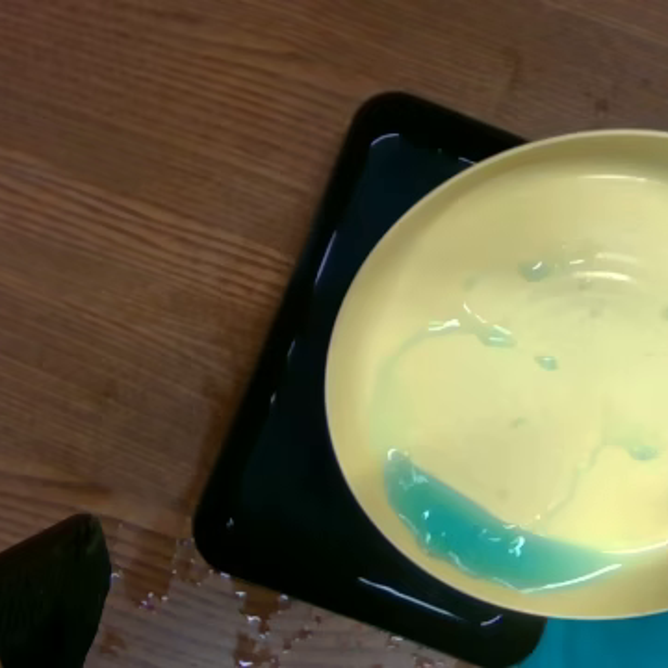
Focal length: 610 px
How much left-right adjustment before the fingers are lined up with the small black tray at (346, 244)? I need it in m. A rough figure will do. left 0.03
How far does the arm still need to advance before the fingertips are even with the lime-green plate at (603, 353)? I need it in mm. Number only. 118
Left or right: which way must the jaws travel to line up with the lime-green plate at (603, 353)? right
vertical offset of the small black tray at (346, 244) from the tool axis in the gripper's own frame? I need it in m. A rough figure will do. down 0.04
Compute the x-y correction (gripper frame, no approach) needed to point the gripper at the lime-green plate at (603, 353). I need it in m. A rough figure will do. right 0.07, then down 0.03
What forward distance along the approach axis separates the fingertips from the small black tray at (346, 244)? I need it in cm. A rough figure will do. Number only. 27
